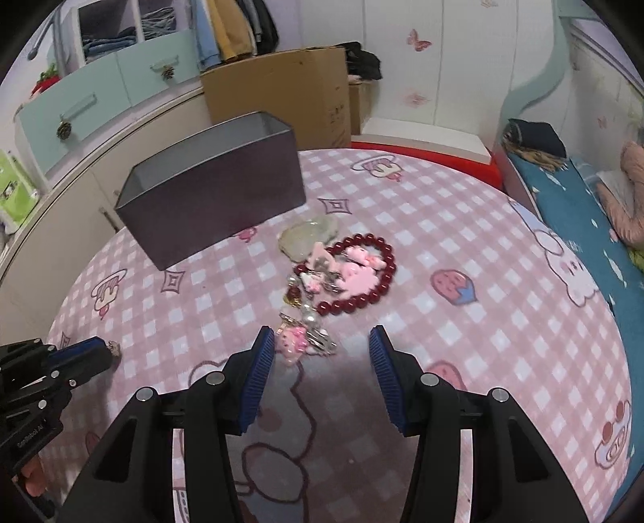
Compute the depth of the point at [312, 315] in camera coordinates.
Its depth is about 141 millimetres.
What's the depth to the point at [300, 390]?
Estimated at 116 millimetres.
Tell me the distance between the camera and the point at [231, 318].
145 millimetres from the camera.
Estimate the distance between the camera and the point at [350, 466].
The point at [350, 466] sits about 89 millimetres away.
